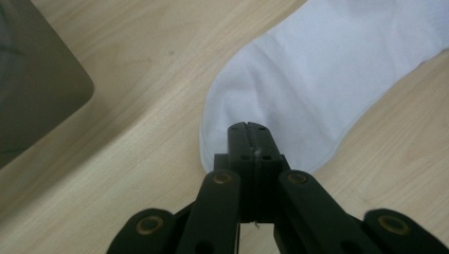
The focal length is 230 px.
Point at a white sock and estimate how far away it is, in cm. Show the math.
Pixel: (301, 82)
Opposite edges: (273, 28), (358, 118)
Size in pixels = √((358 − 273)² + (118 − 28)²) = 124 px
True size ≈ 8.7 cm
Distance = focal length × true size / size in pixels = 230 × 8.7 / 124 = 16.1 cm
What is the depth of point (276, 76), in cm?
14.9
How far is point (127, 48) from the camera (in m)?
0.15
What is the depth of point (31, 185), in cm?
14.4
